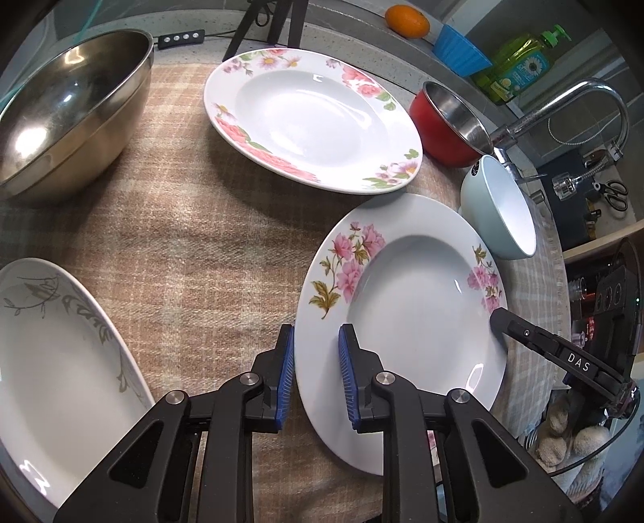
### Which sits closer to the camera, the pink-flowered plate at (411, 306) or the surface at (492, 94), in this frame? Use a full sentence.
Checking the pink-flowered plate at (411, 306) against the surface at (492, 94), the one with less depth is the pink-flowered plate at (411, 306).

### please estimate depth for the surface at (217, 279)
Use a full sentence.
From the viewpoint of this photo, the surface at (217, 279) is 13.3 cm away.

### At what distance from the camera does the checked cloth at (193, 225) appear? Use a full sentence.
The distance between the camera and the checked cloth at (193, 225) comes out to 13.0 cm.

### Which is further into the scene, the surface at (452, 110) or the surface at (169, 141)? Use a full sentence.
Between the surface at (169, 141) and the surface at (452, 110), the one that lies farther from the camera is the surface at (452, 110).

